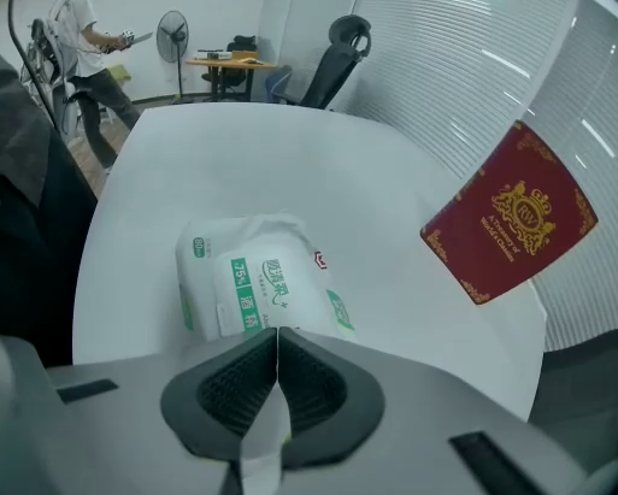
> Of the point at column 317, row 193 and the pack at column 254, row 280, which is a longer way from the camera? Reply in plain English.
The point at column 317, row 193, it's more distant.
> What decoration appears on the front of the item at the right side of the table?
It bears a gold crest with a crown, along with gold lettering and ornamental corners.
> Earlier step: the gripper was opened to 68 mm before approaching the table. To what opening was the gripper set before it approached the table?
68 mm
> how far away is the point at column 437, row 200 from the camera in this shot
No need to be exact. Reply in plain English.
I'd estimate 40 cm.
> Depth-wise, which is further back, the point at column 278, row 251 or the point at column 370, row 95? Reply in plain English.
The point at column 370, row 95 is the farther one.
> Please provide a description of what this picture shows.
A gripper is positioned over a white table holding a white and green pack of wipes and a dark red booklet, with a person, a fan and office furniture in the background.
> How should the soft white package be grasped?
Gently, without squeezing it hard.
